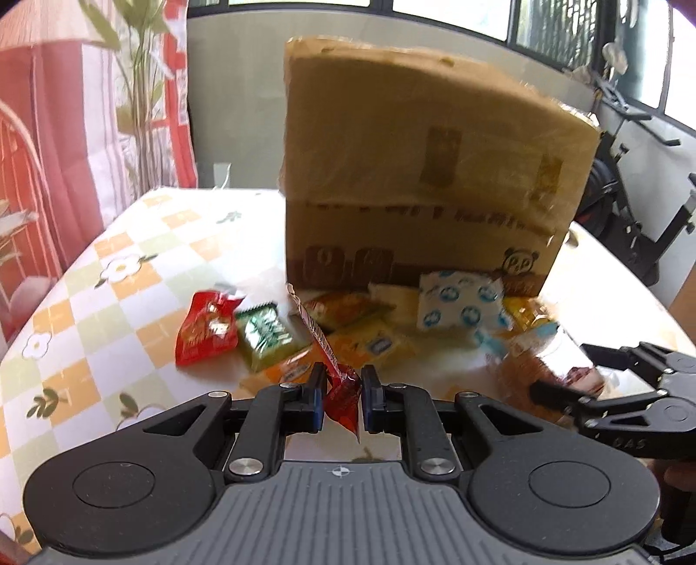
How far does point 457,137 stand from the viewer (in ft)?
0.730

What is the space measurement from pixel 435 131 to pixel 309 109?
0.096 m

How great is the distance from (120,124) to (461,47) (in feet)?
4.788

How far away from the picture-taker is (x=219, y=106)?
1.179m

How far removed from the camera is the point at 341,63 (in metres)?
0.188

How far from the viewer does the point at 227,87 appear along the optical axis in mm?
1134

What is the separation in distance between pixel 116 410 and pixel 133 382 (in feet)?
0.093

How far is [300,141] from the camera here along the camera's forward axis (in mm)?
226

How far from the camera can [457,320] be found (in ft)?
0.811

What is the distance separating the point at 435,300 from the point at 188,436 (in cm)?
23.0

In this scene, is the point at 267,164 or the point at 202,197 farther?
the point at 267,164

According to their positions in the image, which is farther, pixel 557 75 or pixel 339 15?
pixel 557 75

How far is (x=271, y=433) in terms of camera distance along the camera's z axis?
73 millimetres

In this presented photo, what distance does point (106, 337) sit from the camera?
24.3 cm

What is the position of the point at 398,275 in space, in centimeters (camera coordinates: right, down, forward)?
(5.4, -1.9, 30.9)

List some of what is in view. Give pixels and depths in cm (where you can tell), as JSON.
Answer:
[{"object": "tall cardboard box", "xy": [418, 174], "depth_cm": 24.2}, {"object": "checked flower-print cloth", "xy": [86, 312], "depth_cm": 26.1}, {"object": "thin red sachet", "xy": [337, 383]}, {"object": "red curtain", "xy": [65, 130]}, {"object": "exercise bike", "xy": [626, 210]}, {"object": "red packet", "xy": [204, 334], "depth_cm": 24.4}]

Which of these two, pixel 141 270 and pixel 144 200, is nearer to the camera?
pixel 141 270

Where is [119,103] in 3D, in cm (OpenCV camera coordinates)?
(-38.7, -33.5, 39.4)
